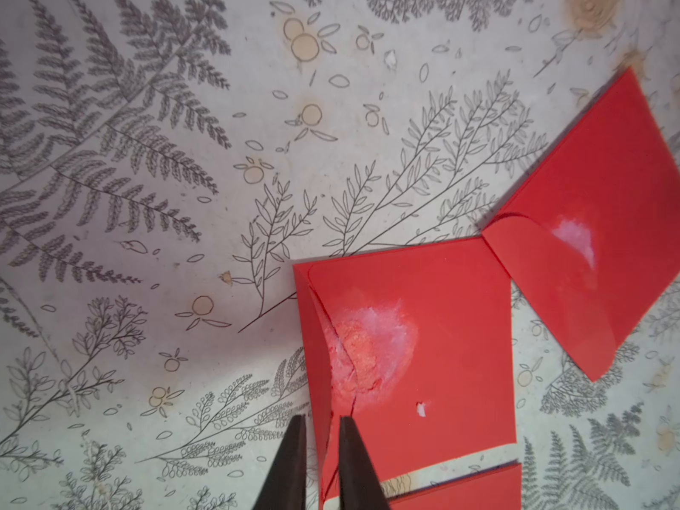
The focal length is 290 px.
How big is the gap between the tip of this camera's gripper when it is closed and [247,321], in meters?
0.054

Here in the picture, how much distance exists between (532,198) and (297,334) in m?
0.128

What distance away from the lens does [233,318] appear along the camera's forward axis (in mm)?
120

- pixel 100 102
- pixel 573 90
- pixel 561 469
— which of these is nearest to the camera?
pixel 100 102

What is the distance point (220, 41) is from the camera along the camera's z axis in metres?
0.109

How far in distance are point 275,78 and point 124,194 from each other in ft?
0.236

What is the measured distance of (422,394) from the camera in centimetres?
14.3

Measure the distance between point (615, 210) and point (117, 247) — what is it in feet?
0.773

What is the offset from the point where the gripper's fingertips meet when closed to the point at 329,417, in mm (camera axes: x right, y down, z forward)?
(-2, 18, 38)

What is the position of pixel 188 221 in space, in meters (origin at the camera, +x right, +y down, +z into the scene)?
(-0.061, -0.012, 0.113)

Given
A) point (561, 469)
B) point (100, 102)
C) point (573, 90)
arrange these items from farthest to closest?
point (561, 469), point (573, 90), point (100, 102)

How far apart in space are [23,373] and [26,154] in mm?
78

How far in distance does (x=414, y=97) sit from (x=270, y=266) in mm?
92

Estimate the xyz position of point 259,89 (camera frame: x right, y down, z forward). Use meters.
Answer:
(-0.032, -0.061, 0.114)

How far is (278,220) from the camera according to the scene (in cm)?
12.0

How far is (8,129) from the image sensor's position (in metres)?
0.098

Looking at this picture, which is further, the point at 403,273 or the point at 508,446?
the point at 508,446

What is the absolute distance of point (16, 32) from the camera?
3.77 inches

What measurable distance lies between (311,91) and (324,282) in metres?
0.074

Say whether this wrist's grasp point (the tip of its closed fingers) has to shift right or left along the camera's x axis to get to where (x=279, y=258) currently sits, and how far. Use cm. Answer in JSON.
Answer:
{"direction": "left", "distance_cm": 2.3}

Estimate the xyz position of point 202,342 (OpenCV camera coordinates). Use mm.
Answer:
(-59, 35, 119)

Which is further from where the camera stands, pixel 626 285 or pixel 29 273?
pixel 626 285

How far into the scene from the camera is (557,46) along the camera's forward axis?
139 mm

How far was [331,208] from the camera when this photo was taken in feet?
0.409

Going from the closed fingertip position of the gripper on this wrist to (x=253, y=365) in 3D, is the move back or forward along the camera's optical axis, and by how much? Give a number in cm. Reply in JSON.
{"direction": "forward", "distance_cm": 3.1}

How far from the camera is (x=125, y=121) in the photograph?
0.344ft

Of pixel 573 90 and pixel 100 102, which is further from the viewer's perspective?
pixel 573 90
